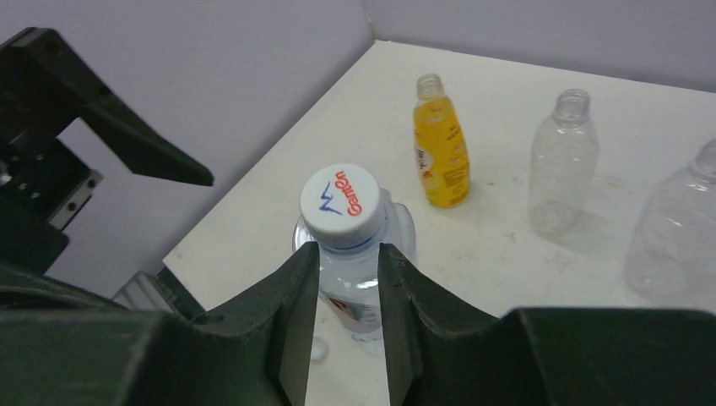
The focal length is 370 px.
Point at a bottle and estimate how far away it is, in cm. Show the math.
Pixel: (441, 148)
Endpoints: (414, 145), (462, 136)
Size in pixels = √((462 - 414)² + (145 - 136)²) = 49 px
Real size ≈ 6.1 cm
Depth = focal length × real size / size in pixels = 370 × 6.1 / 49 = 46.1 cm
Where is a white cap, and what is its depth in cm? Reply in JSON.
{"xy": [341, 205], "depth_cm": 13.8}
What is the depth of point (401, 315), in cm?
7.8
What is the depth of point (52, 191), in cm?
23.5
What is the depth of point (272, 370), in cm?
6.1
